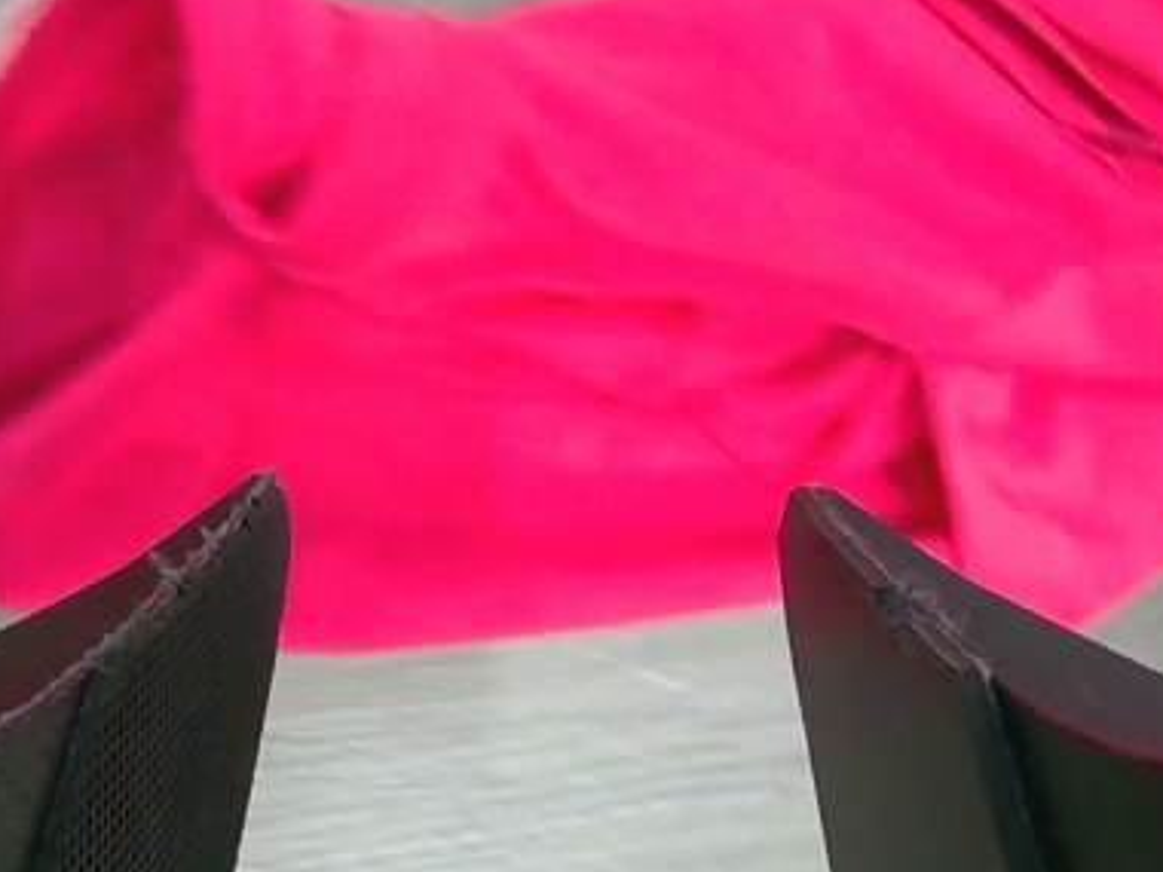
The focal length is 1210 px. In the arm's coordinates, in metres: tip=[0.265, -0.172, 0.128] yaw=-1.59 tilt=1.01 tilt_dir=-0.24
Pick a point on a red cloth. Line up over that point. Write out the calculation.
Red cloth: at (1020, 227)
Going straight down, the gripper lands at: (376, 506)
Offset right in the image ~ 0.142 m
Offset up in the image ~ 0.063 m
Image right, in the arm's axes = (cos(yaw), sin(yaw)) = (cos(-1.59), sin(-1.59)) = (-0.019, -1.000)
Image up, in the arm's axes = (-sin(yaw), cos(yaw)) = (1.000, -0.019)
Move = offset right * image right + offset up * image up = 0.142 * (-0.019, -1.000) + 0.063 * (1.000, -0.019) = (0.060, -0.143) m
Goal = tip + move = (0.265, -0.172) + (0.060, -0.143) = (0.325, -0.315) m
Distance to move = sqrt(0.060**2 + (-0.143)**2) = 0.155 m
Lined up before moving (within 0.02 m)? 0.155 >= 0.02, so no
